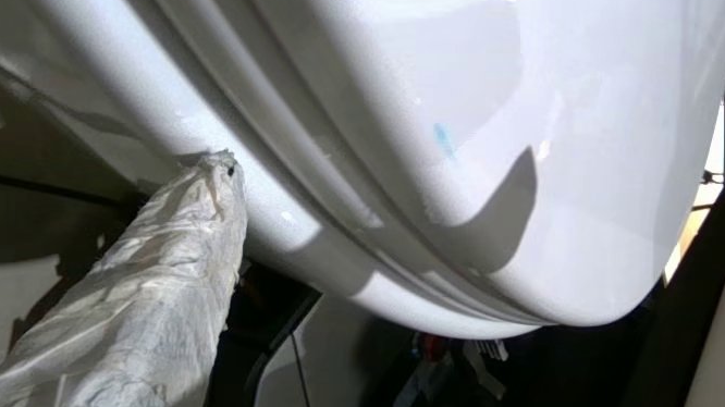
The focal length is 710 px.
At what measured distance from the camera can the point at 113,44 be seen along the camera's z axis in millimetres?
119

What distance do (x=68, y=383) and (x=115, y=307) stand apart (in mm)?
14

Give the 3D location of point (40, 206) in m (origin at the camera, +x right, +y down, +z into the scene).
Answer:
(-0.232, 0.002, 0.545)

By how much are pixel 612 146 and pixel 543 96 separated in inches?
2.00

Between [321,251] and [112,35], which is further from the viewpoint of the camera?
[321,251]

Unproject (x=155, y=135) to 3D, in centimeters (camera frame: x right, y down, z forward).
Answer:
(-3.6, -1.2, 12.9)

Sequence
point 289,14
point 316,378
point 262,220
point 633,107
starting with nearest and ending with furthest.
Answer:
point 289,14 < point 262,220 < point 633,107 < point 316,378

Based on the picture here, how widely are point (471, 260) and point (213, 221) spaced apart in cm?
6.1

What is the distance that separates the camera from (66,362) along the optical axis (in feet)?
0.292

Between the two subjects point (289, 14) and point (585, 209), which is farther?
point (585, 209)

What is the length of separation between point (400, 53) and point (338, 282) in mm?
73

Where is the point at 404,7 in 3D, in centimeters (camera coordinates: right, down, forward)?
(0.7, -3.2, 11.5)

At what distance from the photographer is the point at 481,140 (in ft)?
0.451

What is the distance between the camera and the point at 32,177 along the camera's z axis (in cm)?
53.6

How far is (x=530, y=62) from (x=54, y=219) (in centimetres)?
48.6

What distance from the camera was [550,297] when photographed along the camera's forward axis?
182 millimetres

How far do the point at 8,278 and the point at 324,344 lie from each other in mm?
255

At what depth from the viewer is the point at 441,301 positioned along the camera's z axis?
0.186m

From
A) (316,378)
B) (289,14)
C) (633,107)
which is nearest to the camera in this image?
(289,14)

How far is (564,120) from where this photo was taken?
16.4 cm

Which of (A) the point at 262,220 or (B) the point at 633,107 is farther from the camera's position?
(B) the point at 633,107

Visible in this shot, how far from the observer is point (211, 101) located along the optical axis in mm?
130

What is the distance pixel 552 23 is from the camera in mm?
152
